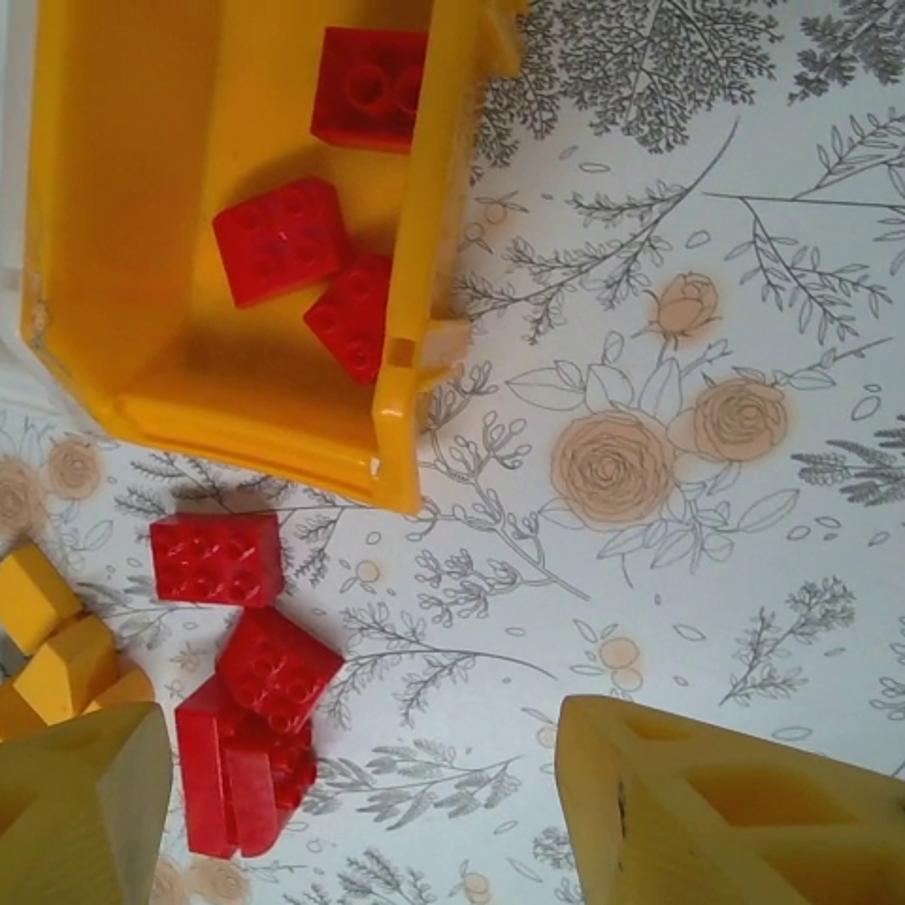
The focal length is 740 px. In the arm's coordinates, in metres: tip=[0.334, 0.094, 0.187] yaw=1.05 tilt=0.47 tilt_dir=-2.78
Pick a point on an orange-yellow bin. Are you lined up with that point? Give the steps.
Orange-yellow bin: pixel (85, 227)
Where the gripper would land: (539, 483)
Offset right in the image ≈ -0.129 m
Offset up in the image ≈ 0.086 m
Image right, in the arm's axes = (cos(yaw), sin(yaw)) = (cos(1.05), sin(1.05)) = (0.498, 0.867)
Image up, in the arm's axes = (-sin(yaw), cos(yaw)) = (-0.867, 0.498)
Move = offset right × image right + offset up × image up = -0.129 × (0.498, 0.867) + 0.086 × (-0.867, 0.498) = (-0.139, -0.069) m
Goal = tip + move = (0.334, 0.094) + (-0.139, -0.069) = (0.195, 0.025) m
Distance to move = √((-0.139)² + (-0.069)²) = 0.155 m
Lined up (within 0.02 m)? 0.155 ≥ 0.02, so no
